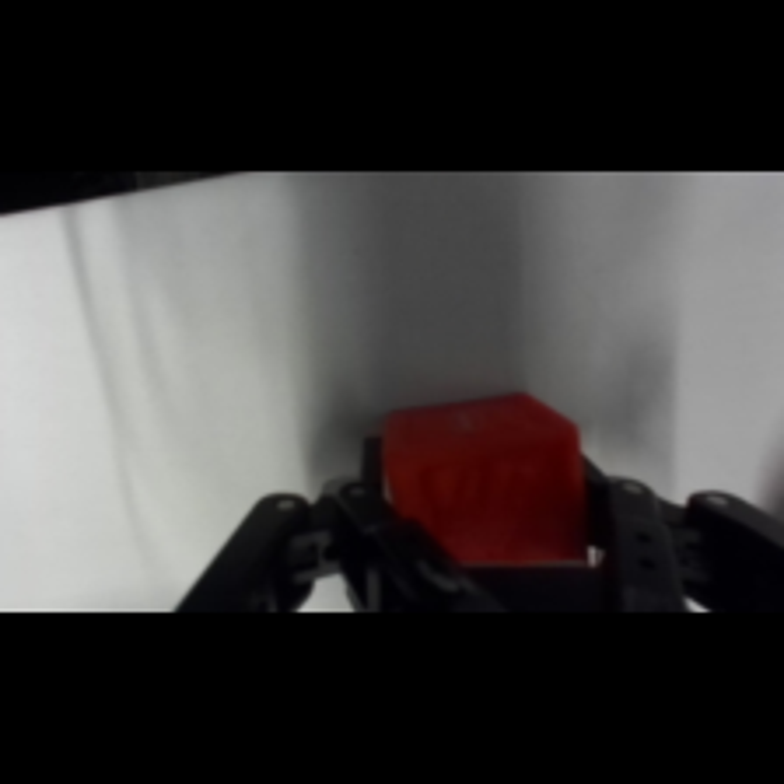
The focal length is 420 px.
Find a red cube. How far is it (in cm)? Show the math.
Location: (495, 484)
Opposite edges: (390, 488), (583, 477)
Span in pixels = sqrt((583 - 390)^2 + (488 - 477)^2) = 193 px
Physical span: about 5.3 cm
Depth = focal length * physical span / span in pixels = 420 * 5.3 / 193 = 11.5 cm
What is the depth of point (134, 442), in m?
0.173
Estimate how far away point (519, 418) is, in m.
0.131
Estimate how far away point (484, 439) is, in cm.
11.9
